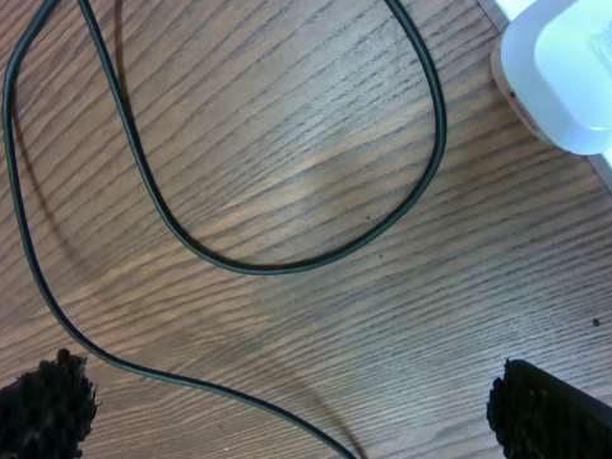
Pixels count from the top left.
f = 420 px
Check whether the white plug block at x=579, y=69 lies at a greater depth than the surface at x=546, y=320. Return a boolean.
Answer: false
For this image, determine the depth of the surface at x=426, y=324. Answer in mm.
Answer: about 214 mm
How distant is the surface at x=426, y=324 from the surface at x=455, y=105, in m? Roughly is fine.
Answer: about 0.11 m
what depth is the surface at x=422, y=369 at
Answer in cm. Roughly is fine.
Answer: about 22 cm
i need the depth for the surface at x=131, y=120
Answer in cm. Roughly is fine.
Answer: about 22 cm
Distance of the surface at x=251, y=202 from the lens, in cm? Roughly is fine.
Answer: about 22 cm
